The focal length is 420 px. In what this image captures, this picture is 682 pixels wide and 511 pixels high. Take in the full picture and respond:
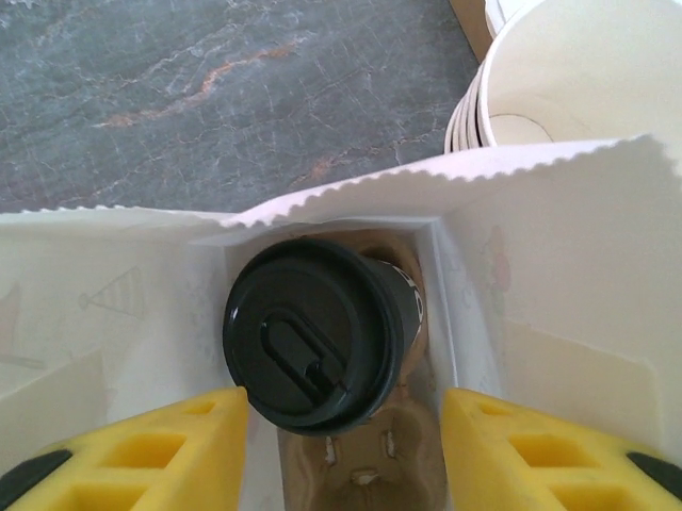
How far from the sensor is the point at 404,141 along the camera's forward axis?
0.32 metres

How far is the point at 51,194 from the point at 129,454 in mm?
340

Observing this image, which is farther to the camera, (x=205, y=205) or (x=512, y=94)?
(x=205, y=205)

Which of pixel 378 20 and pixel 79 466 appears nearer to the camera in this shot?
pixel 79 466

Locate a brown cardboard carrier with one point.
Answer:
[367,468]

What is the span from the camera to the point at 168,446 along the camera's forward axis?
7.1 cm

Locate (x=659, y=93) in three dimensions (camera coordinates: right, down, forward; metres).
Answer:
(0.124, -0.063, 0.164)

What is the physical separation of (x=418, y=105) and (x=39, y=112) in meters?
0.30

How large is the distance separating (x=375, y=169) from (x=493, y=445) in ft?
0.90

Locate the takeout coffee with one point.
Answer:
(314, 336)

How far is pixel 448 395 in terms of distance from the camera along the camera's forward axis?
0.09 meters

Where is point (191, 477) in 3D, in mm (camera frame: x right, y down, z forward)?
(-23, 33, 61)

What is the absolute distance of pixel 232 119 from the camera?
328 millimetres

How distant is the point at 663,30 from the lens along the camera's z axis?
0.15 m

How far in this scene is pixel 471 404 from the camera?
81 mm

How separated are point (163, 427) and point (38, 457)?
1.8 centimetres

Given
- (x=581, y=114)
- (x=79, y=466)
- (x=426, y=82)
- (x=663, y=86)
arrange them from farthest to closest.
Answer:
(x=426, y=82) > (x=581, y=114) > (x=663, y=86) > (x=79, y=466)

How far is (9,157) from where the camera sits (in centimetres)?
33.4

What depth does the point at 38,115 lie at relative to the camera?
0.33m
